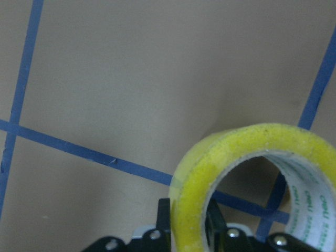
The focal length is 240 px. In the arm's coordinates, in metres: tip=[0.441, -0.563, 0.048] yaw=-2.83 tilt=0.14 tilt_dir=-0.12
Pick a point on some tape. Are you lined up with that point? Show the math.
Tape: pixel (236, 153)
Going straight down, the gripper lands at: (186, 213)
Gap right in the picture ≈ 0.029 m
Gap up in the picture ≈ 0.044 m
Picture right, in the arm's axes = (cos(yaw), sin(yaw)) = (cos(-2.83), sin(-2.83)) = (-0.952, -0.307)
Picture up, in the arm's axes = (-sin(yaw), cos(yaw)) = (0.307, -0.952)
Move = gap right × picture right + gap up × picture up = 0.029 × (-0.952, -0.307) + 0.044 × (0.307, -0.952) = (-0.014, -0.051) m
New position = tip + move = (0.441, -0.563) + (-0.014, -0.051) = (0.427, -0.614) m
Length of the move = √((-0.014)² + (-0.051)²) = 0.053 m
Lined up (within 0.02 m)? 0.053 ≥ 0.02, so no
